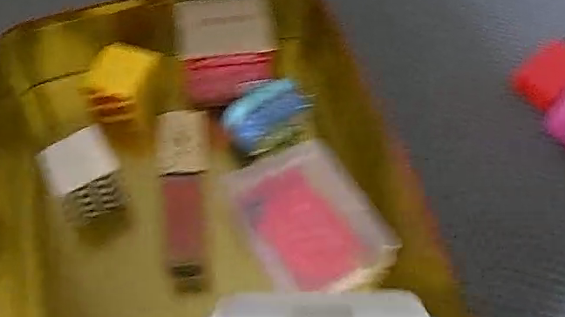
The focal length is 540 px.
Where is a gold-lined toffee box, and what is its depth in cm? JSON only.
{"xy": [12, 252], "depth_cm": 21.0}
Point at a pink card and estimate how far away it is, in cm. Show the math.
Location: (310, 212)
Edges: (265, 178), (340, 278)
Span in the image = √((340 − 265)² + (278 − 178)²) = 125 px
Physical span ≈ 5.7 cm
Distance = focal length × physical span / span in the image = 540 × 5.7 / 125 = 24.6 cm
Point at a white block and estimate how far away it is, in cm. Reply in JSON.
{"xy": [84, 172], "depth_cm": 22.1}
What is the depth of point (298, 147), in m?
0.249
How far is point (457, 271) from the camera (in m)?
0.264
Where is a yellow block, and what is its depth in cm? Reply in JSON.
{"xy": [121, 85], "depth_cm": 24.6}
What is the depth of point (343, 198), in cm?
24.4
